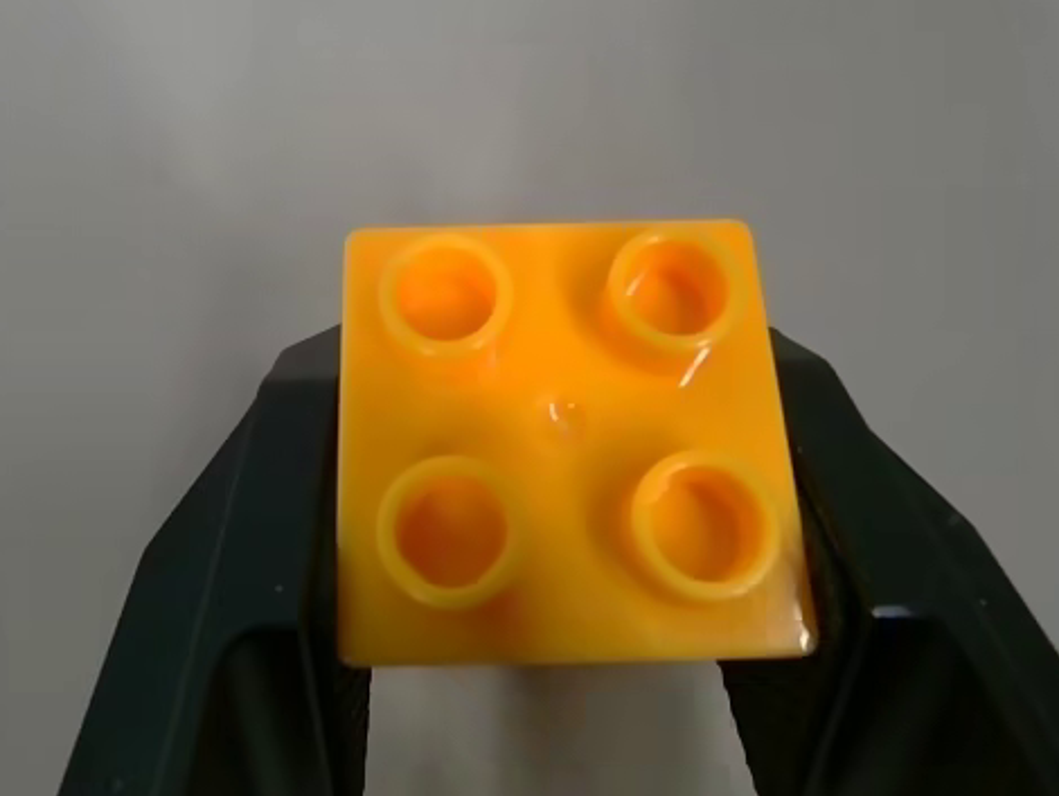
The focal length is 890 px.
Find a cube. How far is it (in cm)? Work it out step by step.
Pixel: (559, 443)
Edge pixels: (341, 446), (787, 440)
Size in the image = sqrt((787 - 341)**2 + (446 - 440)**2) = 446 px
True size ~ 3.4 cm
Depth = focal length * true size / size in the image = 890 * 3.4 / 446 = 6.8 cm
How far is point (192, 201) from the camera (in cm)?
12.8
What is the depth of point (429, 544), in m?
0.066
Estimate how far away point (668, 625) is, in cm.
6.2
